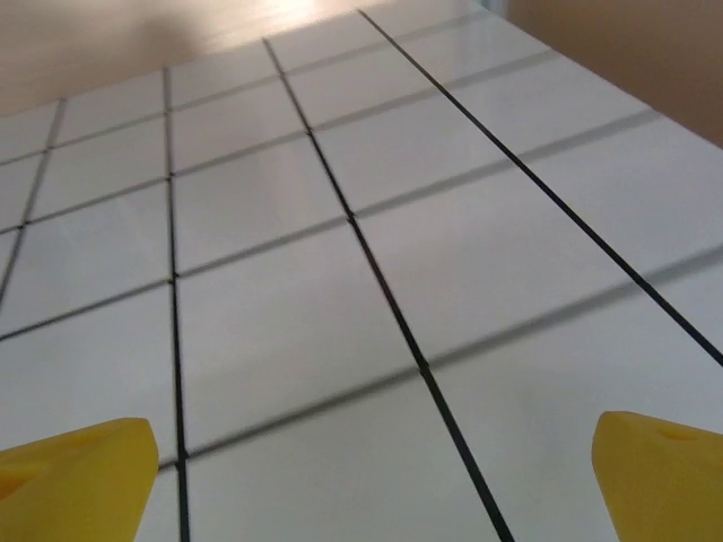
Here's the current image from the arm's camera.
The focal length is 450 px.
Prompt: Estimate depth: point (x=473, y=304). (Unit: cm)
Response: About 19.4 centimeters

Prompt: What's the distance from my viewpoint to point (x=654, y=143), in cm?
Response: About 24.4 centimeters

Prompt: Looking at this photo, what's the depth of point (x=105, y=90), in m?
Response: About 0.418 meters

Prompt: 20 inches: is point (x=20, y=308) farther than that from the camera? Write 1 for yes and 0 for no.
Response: 0

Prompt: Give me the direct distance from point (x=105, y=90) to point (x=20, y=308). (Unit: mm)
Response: About 269 millimeters

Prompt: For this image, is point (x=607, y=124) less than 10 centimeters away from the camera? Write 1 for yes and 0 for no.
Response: 0

